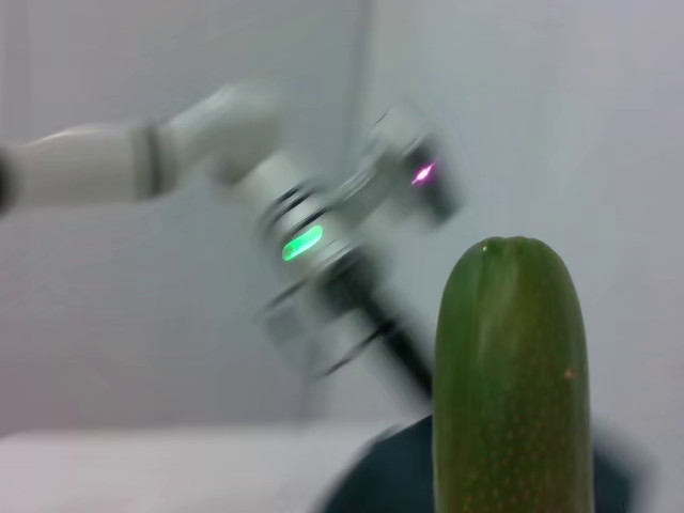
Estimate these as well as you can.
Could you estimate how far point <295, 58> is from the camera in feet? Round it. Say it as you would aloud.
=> four feet
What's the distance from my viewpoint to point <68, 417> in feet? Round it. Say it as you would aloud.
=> four feet
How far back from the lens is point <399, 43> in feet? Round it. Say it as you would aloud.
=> four feet
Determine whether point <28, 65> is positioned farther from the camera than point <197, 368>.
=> no
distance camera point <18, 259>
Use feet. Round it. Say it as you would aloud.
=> four feet
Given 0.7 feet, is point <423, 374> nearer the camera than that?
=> no
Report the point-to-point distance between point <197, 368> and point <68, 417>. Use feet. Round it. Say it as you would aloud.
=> one foot
